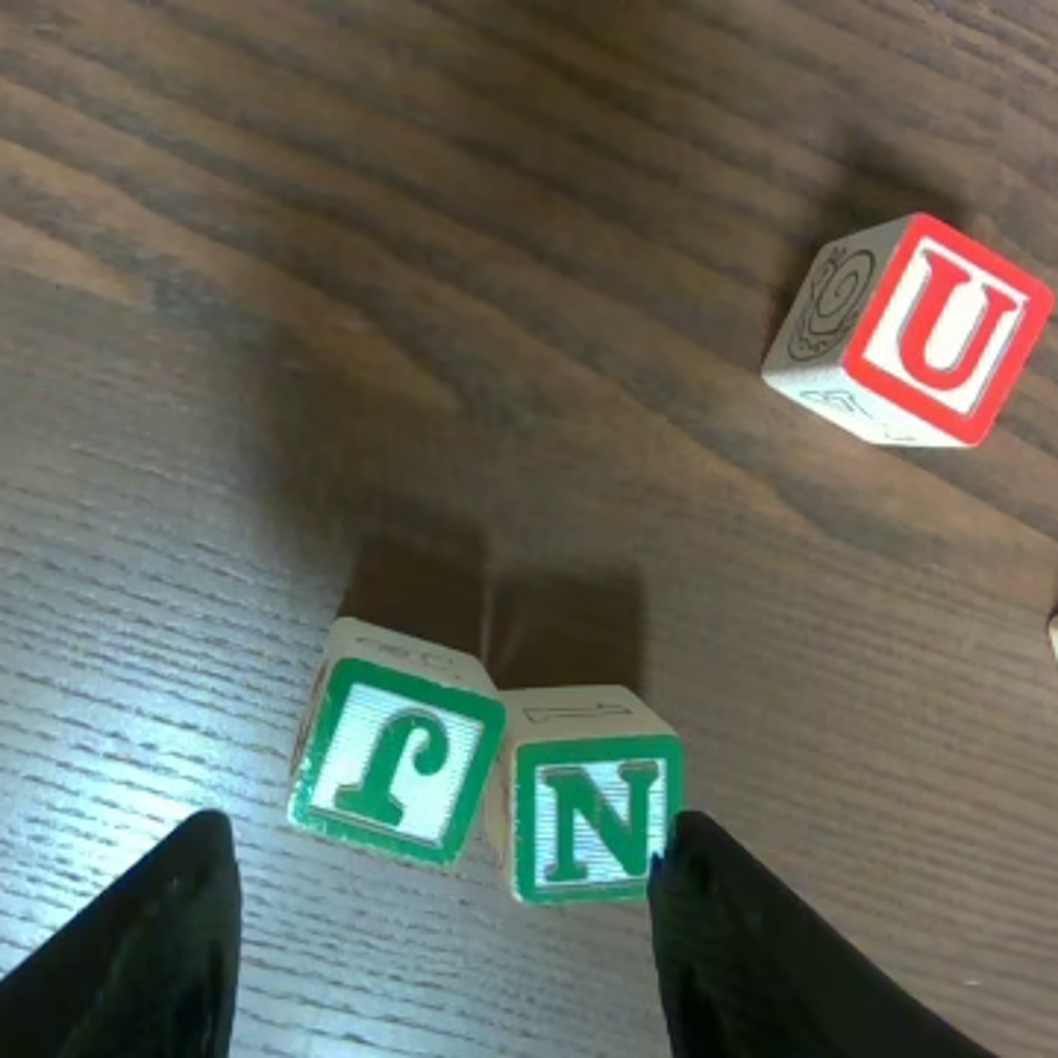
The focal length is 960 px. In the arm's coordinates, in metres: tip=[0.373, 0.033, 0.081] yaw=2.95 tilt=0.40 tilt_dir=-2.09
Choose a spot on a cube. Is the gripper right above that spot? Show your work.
Cube: at (404, 730)
Going straight down, the gripper lands at: (381, 709)
Gap right in the image ~ 0.003 m
Gap up in the image ~ -0.004 m
Image right, in the arm's axes = (cos(yaw), sin(yaw)) = (cos(2.95), sin(2.95)) = (-0.982, 0.190)
Image up, in the arm's axes = (-sin(yaw), cos(yaw)) = (-0.190, -0.982)
Move = gap right * image right + gap up * image up = 0.003 * (-0.982, 0.190) + (-0.004) * (-0.190, -0.982) = (-0.002, 0.004) m
New position = tip + move = (0.373, 0.033) + (-0.002, 0.004) = (0.371, 0.037) m
Length of the move = sqrt((-0.002)**2 + 0.004**2) = 0.004 m
Lined up (within 0.02 m)? 0.004 < 0.02, so yes
